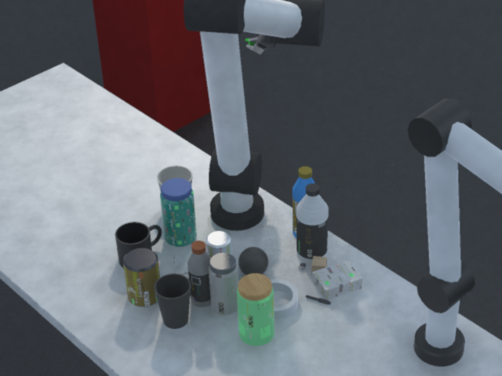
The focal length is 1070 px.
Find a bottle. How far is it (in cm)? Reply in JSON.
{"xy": [199, 275], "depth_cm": 223.1}
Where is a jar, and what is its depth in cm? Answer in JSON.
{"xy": [223, 283], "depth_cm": 220.4}
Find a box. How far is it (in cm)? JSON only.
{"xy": [336, 280], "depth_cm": 230.1}
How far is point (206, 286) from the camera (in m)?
2.254
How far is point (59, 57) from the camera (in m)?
4.831
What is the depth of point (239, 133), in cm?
230.8
